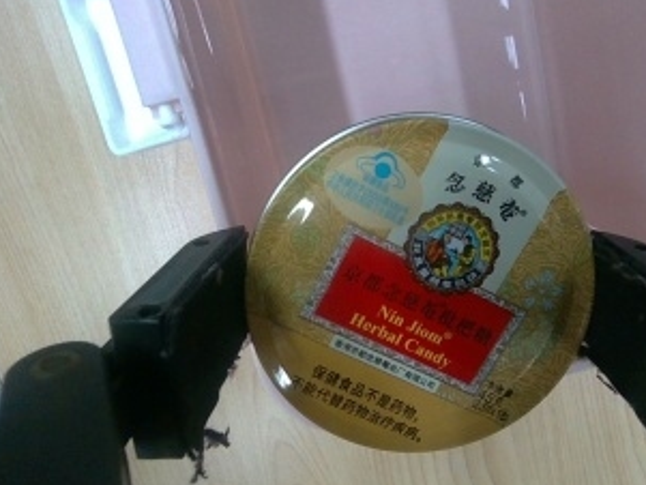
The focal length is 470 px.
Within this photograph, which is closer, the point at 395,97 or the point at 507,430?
the point at 395,97

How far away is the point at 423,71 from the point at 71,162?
0.18 m

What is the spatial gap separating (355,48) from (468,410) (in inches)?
7.33

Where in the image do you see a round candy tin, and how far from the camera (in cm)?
(419, 280), 8.3 cm

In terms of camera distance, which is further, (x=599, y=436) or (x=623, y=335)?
(x=599, y=436)

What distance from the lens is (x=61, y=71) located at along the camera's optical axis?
9.03 inches

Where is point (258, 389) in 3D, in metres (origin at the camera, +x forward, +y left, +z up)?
(0.260, 0.034, -0.080)

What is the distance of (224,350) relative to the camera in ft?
0.28

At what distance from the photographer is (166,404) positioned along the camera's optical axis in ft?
0.23

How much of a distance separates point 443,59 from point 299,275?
181 mm

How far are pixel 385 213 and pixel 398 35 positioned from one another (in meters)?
0.17

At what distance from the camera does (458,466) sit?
0.27 metres

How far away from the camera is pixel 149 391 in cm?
7.0

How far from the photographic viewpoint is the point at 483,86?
0.23 m

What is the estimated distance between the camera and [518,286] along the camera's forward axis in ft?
0.27

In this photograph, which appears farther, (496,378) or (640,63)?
(640,63)

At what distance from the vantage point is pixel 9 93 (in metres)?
0.23

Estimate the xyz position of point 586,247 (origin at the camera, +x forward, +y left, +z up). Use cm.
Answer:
(8.0, -4.8, -0.1)
